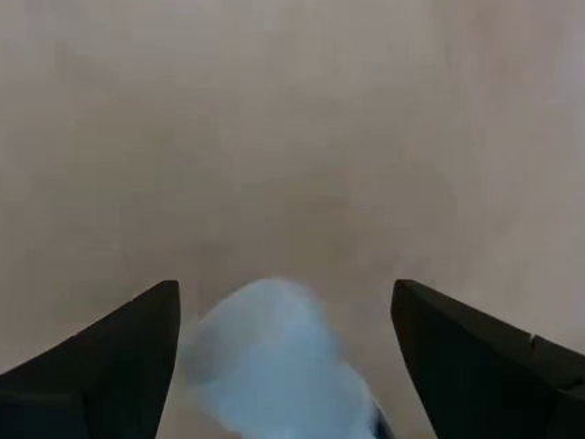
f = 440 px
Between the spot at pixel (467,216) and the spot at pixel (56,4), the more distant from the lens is the spot at pixel (467,216).
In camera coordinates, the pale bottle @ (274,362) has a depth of 130 mm.
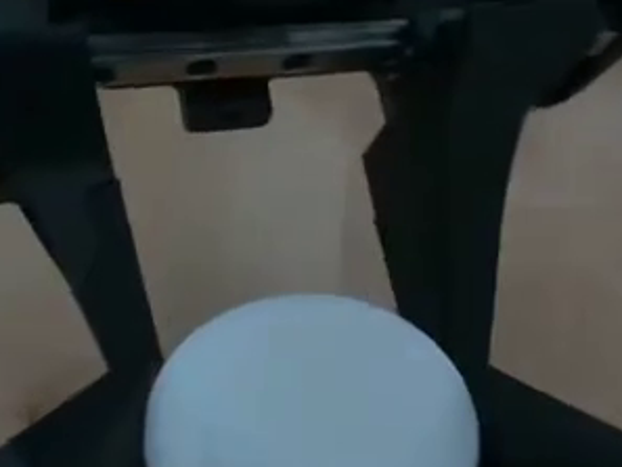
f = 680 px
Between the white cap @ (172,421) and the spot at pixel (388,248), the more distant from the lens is the spot at pixel (388,248).
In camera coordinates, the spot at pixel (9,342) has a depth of 172 mm.
